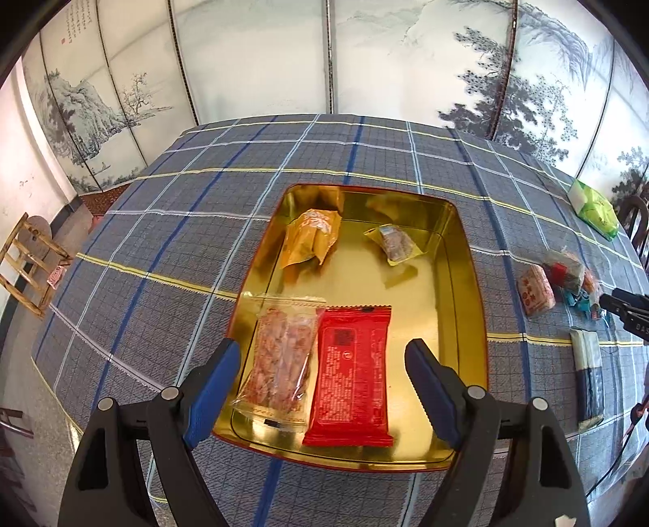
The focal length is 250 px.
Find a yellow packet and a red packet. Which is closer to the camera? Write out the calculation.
Yellow packet: pixel (310, 237), depth ≈ 22.1 cm
Red packet: pixel (351, 373), depth ≈ 16.9 cm
Compare the depths: 16.9 < 22.1
Closer to the camera: red packet
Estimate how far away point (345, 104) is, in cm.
61.2
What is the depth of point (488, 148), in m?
0.420
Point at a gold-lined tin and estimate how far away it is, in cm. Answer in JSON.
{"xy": [467, 284], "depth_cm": 18.6}
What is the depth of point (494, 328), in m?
0.194
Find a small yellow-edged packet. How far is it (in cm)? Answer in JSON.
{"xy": [396, 243], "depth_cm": 22.7}
